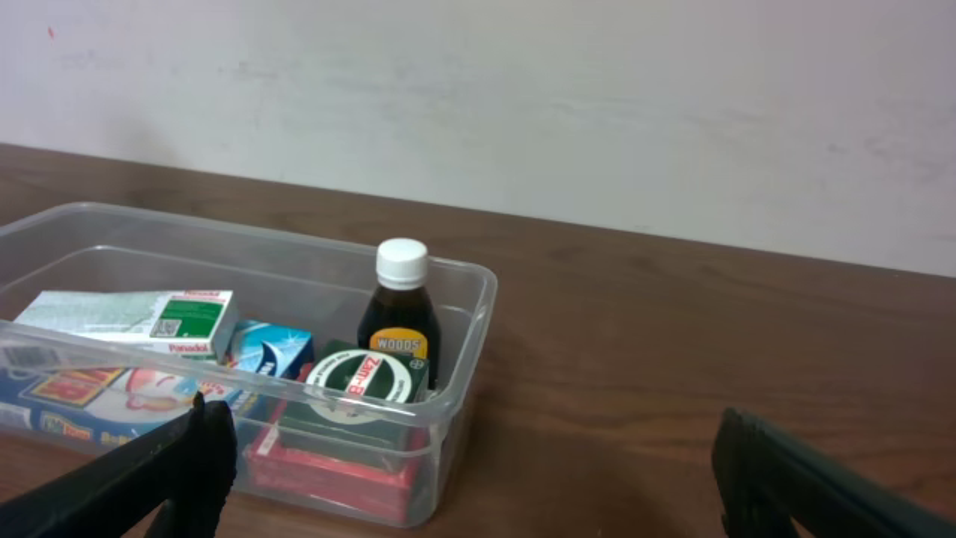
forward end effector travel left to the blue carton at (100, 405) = 14.4 cm
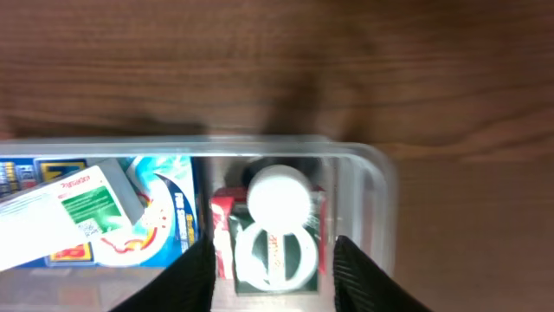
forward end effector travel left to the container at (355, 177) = 14.7 cm
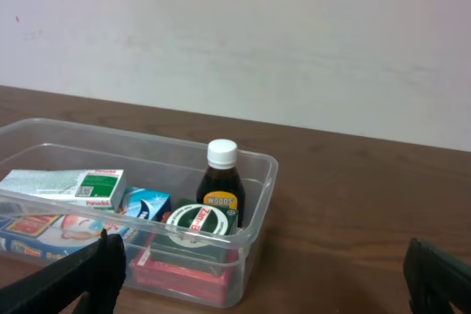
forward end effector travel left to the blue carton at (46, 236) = 14.5 cm
